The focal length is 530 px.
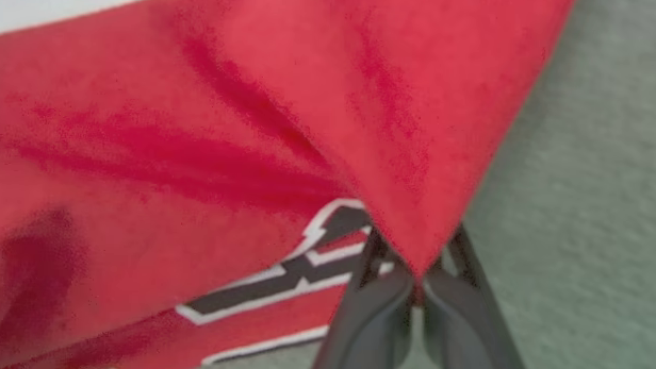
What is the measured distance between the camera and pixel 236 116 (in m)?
0.123

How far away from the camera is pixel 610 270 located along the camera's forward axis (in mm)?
105

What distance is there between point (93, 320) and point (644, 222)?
0.132 m

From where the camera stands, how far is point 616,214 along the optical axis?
0.105m

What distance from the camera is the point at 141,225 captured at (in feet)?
0.424

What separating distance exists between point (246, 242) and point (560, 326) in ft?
0.244

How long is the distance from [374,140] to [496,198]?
0.105 feet

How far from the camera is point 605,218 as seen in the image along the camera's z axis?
0.348 feet

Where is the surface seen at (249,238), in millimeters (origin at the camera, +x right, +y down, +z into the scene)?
(-18, 13, 127)

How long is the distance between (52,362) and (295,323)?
73 mm

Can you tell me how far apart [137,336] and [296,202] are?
57 mm

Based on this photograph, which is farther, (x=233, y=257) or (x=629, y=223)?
(x=233, y=257)

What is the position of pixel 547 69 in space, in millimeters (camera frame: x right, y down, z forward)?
(49, -26, 111)

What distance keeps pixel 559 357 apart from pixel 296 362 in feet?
0.202

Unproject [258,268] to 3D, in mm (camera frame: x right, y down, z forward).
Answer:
(-16, 20, 127)

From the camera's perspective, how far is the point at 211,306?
0.443 ft

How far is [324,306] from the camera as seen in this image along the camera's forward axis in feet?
0.404

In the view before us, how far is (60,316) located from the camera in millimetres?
142

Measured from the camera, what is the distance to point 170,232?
0.129 m
